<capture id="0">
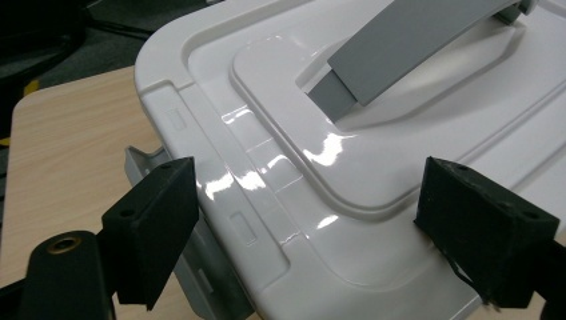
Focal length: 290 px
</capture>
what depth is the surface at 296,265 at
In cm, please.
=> 9.0 centimetres.
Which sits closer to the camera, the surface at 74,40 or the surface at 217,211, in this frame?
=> The surface at 217,211.
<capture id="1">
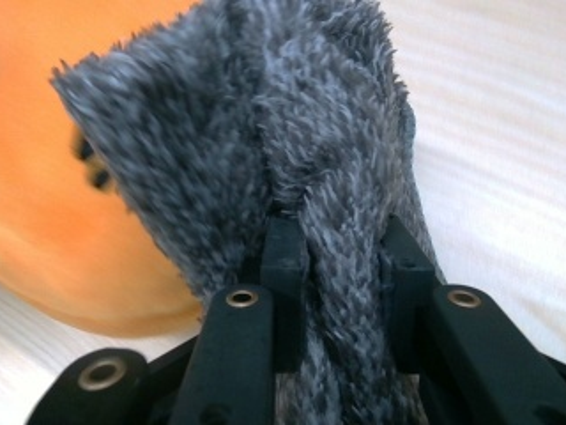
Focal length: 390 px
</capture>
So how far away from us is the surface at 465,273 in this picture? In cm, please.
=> 16.3 centimetres.
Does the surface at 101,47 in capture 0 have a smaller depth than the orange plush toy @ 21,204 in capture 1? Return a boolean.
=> False
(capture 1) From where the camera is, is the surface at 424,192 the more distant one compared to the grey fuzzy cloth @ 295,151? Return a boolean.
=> True
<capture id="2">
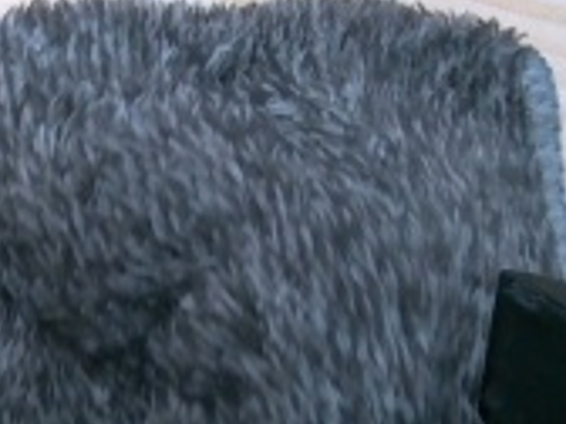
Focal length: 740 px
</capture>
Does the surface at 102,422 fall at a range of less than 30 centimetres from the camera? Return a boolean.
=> True
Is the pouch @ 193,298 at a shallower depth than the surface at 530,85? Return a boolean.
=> True
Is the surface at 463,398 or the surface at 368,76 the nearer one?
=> The surface at 463,398.
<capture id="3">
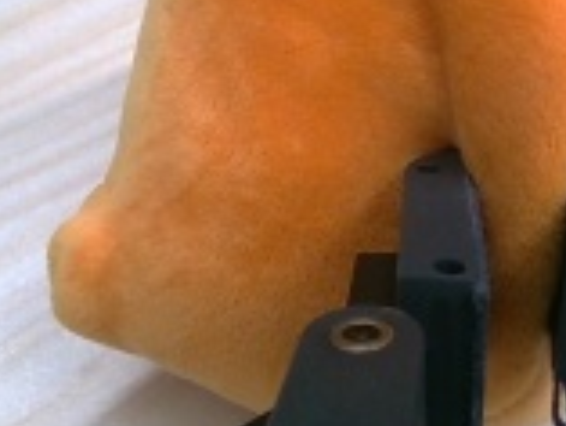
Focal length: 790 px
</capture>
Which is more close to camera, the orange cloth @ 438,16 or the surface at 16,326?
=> The orange cloth @ 438,16.
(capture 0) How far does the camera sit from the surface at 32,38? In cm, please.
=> 124.3 centimetres.
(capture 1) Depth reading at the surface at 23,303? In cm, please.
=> 17.6 centimetres.
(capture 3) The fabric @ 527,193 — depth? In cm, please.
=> 9.0 centimetres.
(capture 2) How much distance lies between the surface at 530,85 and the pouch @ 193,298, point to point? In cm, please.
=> 7.9 centimetres.
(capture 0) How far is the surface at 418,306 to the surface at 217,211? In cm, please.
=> 6.9 centimetres.
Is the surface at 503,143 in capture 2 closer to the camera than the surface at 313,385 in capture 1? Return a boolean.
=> False
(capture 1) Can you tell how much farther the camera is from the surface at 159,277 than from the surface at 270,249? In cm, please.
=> 2.8 centimetres.
